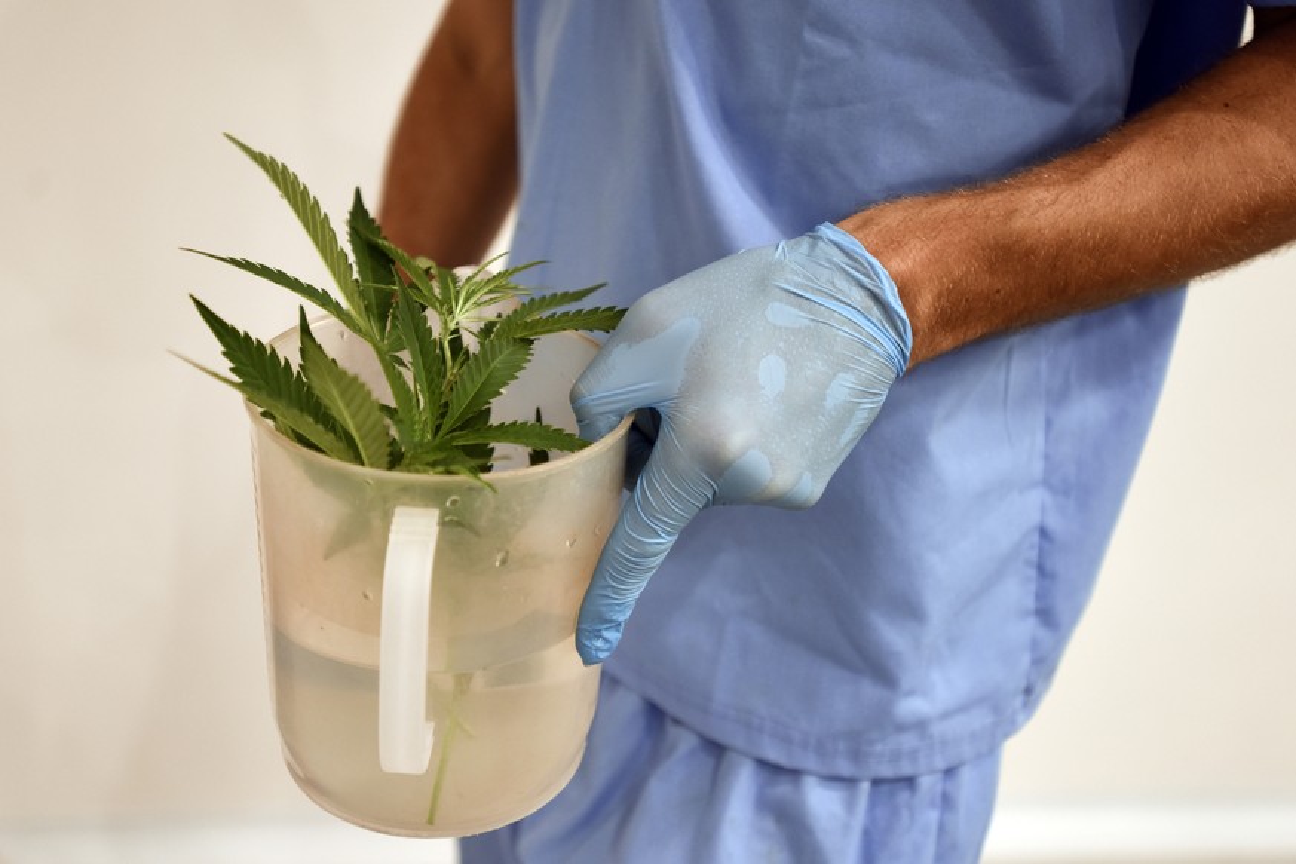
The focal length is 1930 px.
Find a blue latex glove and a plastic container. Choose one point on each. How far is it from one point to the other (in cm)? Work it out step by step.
Blue latex glove: pixel (738, 397), depth ≈ 70.5 cm
Plastic container: pixel (432, 615), depth ≈ 66.7 cm
Difference across the image ≈ 13.1 cm
Depth difference = 70.5 − 66.7 = 3.8 cm
Total distance = √(difference across the image² + depth difference²) = √(13.1² + 3.8²) = 13.6 cm
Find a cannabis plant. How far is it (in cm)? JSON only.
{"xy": [406, 349], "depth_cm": 69.6}
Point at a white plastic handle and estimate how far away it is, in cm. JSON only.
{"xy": [406, 643], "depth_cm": 64.4}
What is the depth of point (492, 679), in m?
0.69
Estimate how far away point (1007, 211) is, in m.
0.77
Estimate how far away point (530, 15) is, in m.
0.90
